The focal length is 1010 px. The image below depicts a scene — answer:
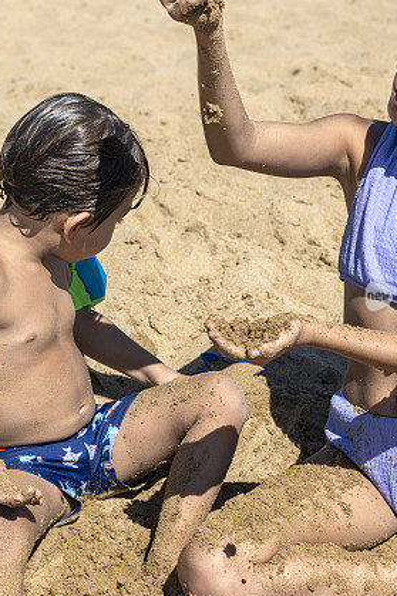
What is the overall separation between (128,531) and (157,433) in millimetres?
265

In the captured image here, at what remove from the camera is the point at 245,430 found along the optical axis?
2.96 metres

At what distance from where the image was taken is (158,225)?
3.76m

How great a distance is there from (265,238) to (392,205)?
1.28 m

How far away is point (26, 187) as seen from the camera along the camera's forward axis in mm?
2377

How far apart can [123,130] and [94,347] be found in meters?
0.69

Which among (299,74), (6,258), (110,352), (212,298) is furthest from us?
(299,74)

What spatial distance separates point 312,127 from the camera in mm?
2562

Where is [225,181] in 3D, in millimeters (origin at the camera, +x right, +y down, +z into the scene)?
(106, -459, 3965)

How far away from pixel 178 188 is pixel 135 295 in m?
0.62

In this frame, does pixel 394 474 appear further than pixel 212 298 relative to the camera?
No

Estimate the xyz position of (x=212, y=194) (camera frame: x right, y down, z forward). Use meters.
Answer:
(0.06, -0.40, 3.89)

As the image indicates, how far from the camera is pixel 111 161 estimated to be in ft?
7.89

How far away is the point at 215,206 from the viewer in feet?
12.6

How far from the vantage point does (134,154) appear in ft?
8.08

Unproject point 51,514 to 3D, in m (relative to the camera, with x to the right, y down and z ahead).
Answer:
(-0.36, 0.53, 2.48)

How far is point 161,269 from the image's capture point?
3.57 metres

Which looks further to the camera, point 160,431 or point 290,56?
point 290,56

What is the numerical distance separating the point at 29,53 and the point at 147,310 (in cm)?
235

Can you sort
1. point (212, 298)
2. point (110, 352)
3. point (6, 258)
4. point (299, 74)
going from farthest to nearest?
point (299, 74), point (212, 298), point (110, 352), point (6, 258)

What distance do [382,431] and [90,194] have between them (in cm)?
91

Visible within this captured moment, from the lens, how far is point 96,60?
200 inches

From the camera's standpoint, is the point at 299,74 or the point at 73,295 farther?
the point at 299,74
